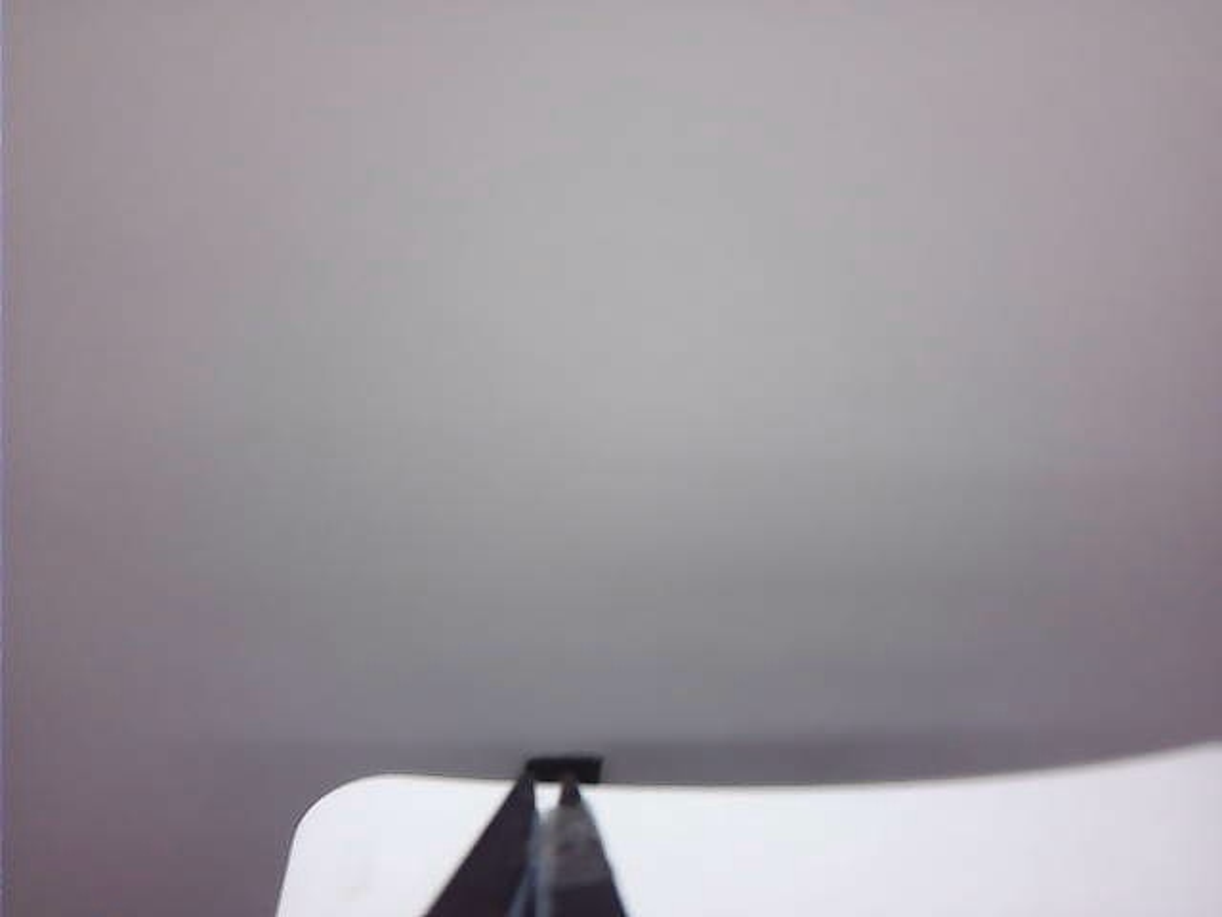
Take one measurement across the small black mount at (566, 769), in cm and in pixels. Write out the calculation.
True size ≈ 8.5 cm
Opposite edges: (526, 769), (600, 769)
Size in pixels = 600 - 526 = 74 px
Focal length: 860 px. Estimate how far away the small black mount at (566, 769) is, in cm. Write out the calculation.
Distance from the camera = focal length · true size / size in pixels = 860 · 8.5 / 74 = 98.8 cm
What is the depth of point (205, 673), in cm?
88.6
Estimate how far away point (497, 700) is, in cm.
94.6
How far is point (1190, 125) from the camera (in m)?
0.797
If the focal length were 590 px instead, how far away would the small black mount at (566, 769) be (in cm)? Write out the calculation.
Distance from the camera = focal length · true size / size in pixels = 590 · 8.5 / 74 = 67.8 cm
